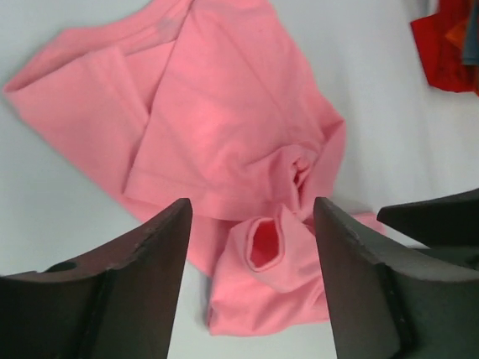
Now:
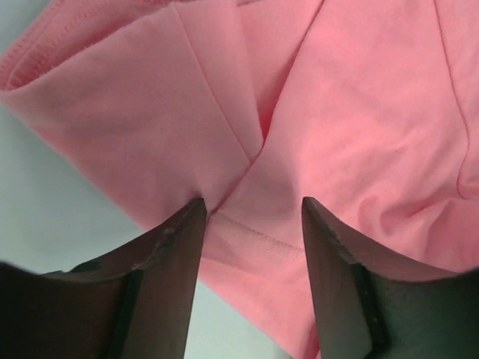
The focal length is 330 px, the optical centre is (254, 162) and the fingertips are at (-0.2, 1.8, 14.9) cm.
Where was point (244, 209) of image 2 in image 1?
[147, 162]
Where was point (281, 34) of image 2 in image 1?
[152, 67]
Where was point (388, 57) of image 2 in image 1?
[217, 73]
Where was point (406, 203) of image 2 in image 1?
[253, 154]
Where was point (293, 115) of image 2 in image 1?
[166, 105]
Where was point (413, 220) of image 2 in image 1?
[258, 162]
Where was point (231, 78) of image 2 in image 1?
[126, 88]
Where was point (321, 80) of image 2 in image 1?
[179, 87]
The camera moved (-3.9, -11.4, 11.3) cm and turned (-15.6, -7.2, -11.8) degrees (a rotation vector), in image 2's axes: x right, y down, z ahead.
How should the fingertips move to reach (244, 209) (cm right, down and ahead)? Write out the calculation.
Same point in image 1: (147, 162)
Lens distortion: small
With the camera's turn undone = (147, 162) rotated by (15.6, 7.2, 11.8) degrees = (199, 54)
Parallax in y = 54 - 209 = -155 px
Pixels from centre = 54 - 162 = -108 px
Depth = (focal length * move down - pixels from centre * move ahead) / parallax = (330 * (-11.4) - (-108) * 11.3) / (-155) = (-3762 - (-1220.4)) / (-155) = -2541.6 / (-155) = 16.4 cm
Right of the camera = (x - centre x) * depth / focal length = (244 - 254) * 16.4 / 330 = -0.5 cm
Down from the camera = (y - centre y) * depth / focal length = (209 - 162) * 16.4 / 330 = 2.3 cm
From the fingertips = (right, down, depth) - fingertips = (-0.5, 2.3, 16.4) - (-0.2, 1.8, 14.9) = (-0.3, 0.5, 1.5) cm
Between the fingers? maybe
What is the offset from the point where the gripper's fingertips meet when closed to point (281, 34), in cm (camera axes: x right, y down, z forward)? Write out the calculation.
Same point in image 1: (152, 67)
Lens distortion: small
With the camera's turn undone = (152, 67) rotated by (15.6, 7.2, 11.8) degrees = (219, -54)
Parallax in y = -54 - 34 = -88 px
Pixels from centre = -54 - 162 = -216 px
Depth = (focal length * move down - pixels from centre * move ahead) / parallax = (330 * (-11.4) - (-216) * 11.3) / (-88) = (-3762 - (-2440.8)) / (-88) = -1321.2 / (-88) = 15.0 cm
Right of the camera = (x - centre x) * depth / focal length = (281 - 254) * 15.0 / 330 = 1.2 cm
Down from the camera = (y - centre y) * depth / focal length = (34 - 162) * 15.0 / 330 = -5.8 cm
From the fingertips = (right, down, depth) - fingertips = (1.2, -5.8, 15.0) - (-0.2, 1.8, 14.9) = (1.4, -7.6, 0.1) cm
Between the fingers? no
